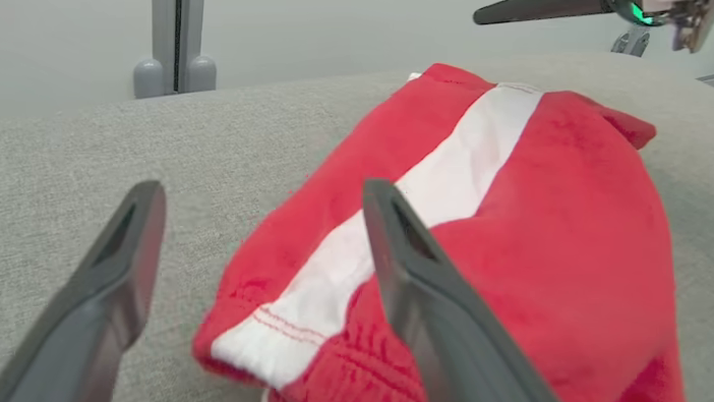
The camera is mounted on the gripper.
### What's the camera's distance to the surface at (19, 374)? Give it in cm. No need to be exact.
6cm

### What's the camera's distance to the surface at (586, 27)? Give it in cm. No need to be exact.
102cm

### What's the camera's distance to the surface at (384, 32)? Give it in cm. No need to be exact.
77cm

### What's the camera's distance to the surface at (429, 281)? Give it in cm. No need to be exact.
8cm

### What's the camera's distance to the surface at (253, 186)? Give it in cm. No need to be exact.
25cm

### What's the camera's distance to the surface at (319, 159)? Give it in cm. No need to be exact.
28cm

